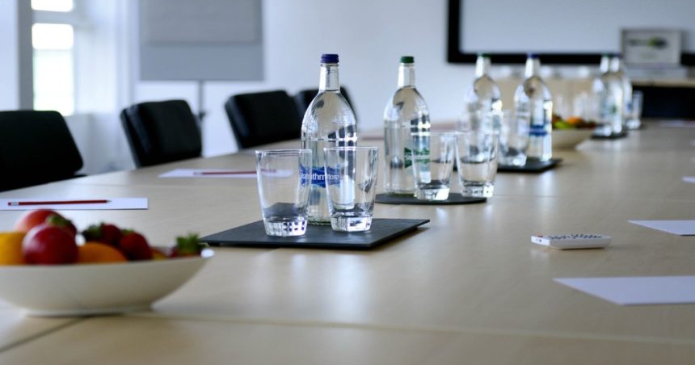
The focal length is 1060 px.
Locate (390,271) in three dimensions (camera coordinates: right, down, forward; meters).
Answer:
(0.06, 0.12, 1.45)

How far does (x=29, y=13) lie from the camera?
630cm

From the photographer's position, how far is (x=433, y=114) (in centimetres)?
843

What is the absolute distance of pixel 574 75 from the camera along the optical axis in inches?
319

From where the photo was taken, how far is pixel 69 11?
7706 millimetres

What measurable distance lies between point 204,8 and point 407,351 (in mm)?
7046

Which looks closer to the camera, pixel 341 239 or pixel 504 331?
pixel 504 331

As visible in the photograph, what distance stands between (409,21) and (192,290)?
23.6 feet

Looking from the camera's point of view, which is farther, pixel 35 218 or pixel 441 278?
pixel 441 278

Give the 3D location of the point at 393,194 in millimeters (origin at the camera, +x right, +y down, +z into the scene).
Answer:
(102, 26, 2312)

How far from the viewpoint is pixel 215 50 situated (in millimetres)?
7846

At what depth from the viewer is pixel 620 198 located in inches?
94.7

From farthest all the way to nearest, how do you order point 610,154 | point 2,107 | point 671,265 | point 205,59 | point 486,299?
point 205,59 → point 2,107 → point 610,154 → point 671,265 → point 486,299

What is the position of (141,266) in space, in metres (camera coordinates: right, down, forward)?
(-0.21, 0.09, 1.09)

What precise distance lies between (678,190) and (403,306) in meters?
1.54

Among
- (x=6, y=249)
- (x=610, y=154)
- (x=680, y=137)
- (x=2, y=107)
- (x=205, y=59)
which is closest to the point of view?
(x=6, y=249)

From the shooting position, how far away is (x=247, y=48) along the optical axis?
795 centimetres

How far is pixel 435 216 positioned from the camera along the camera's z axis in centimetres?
204

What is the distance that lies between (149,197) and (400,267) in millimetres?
1012

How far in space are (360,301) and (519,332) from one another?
22cm

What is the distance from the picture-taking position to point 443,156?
7.17ft

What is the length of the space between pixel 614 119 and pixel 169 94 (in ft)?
16.2

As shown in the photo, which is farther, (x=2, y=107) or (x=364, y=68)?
(x=364, y=68)
